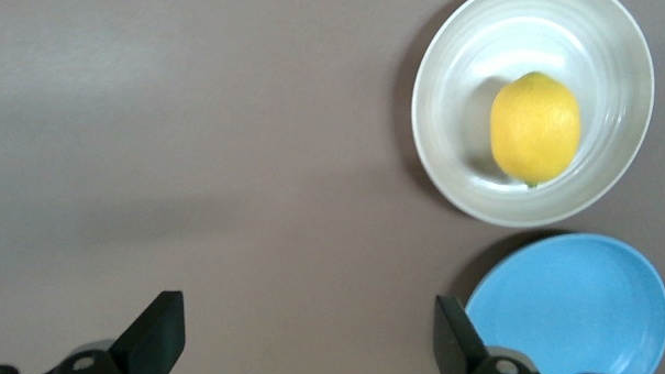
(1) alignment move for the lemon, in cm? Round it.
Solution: right: 15, up: 7
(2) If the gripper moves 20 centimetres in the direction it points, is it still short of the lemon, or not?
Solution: No
